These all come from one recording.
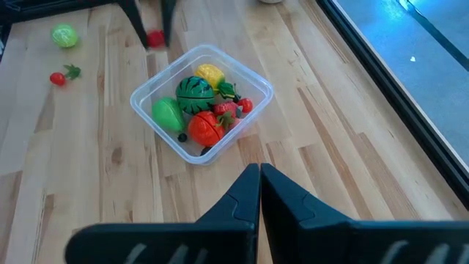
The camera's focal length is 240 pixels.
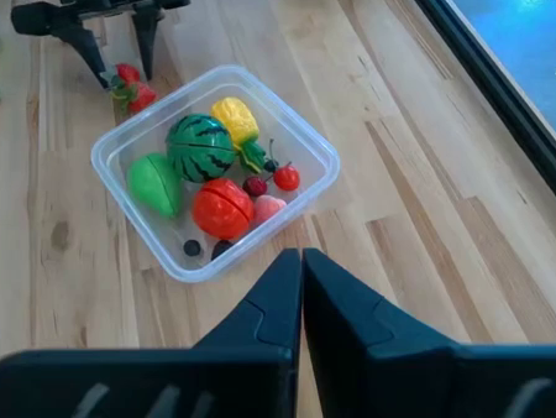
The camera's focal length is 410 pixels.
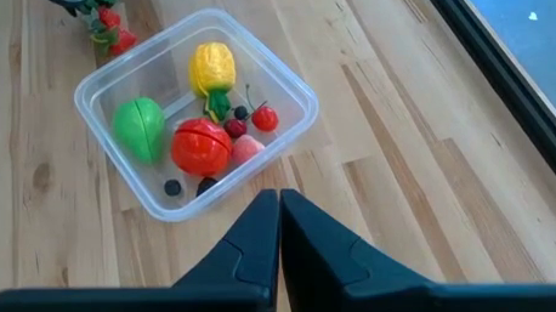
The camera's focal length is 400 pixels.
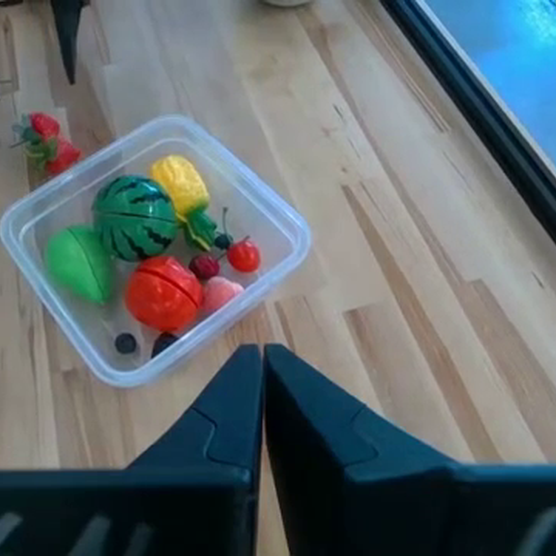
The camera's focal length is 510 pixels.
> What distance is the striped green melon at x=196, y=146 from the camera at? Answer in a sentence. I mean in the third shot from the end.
I'd say 36.3 cm.
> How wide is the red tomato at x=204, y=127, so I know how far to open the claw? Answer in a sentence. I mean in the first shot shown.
I'd say 5.0 cm.
